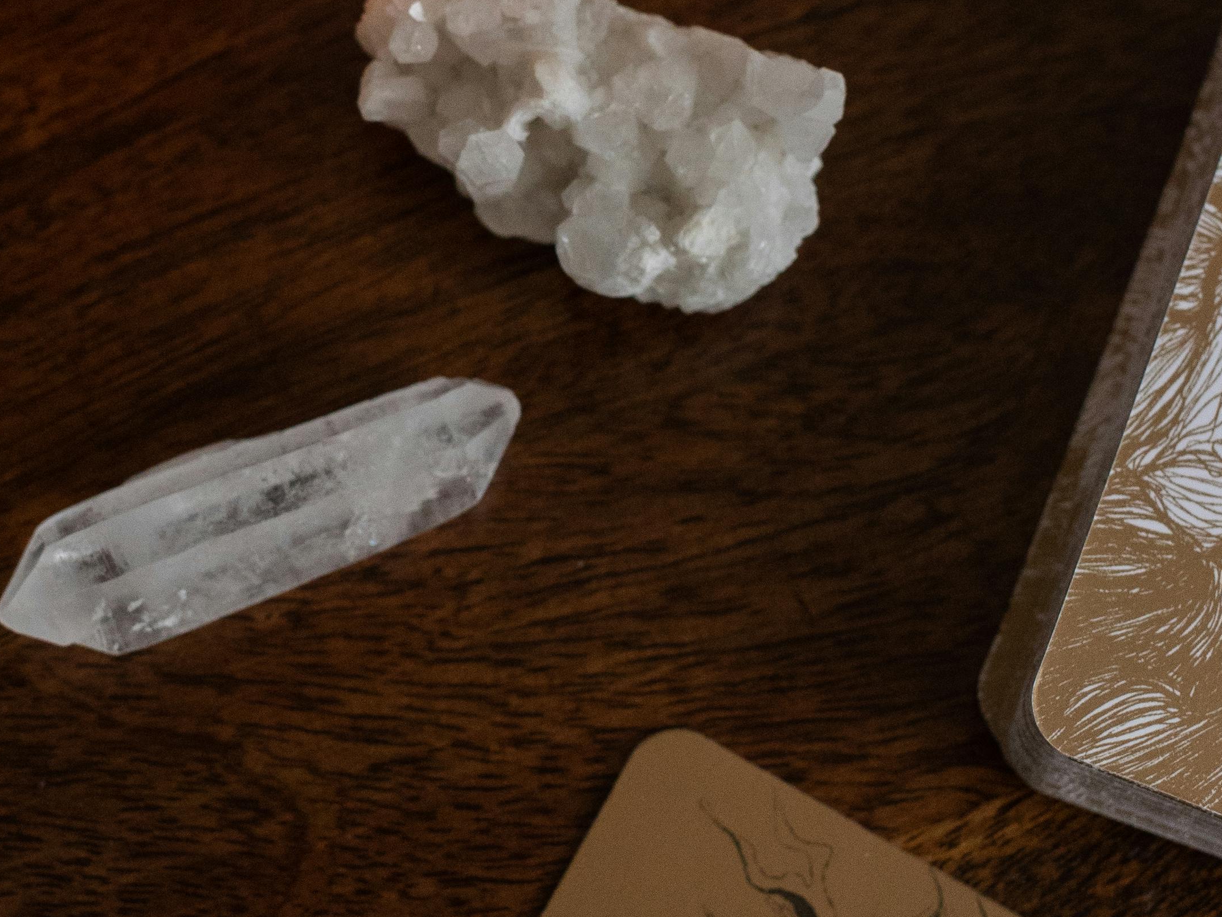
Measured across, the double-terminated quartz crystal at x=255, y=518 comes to 0.016 meters.
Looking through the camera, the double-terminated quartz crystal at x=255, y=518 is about 0.314 meters away.
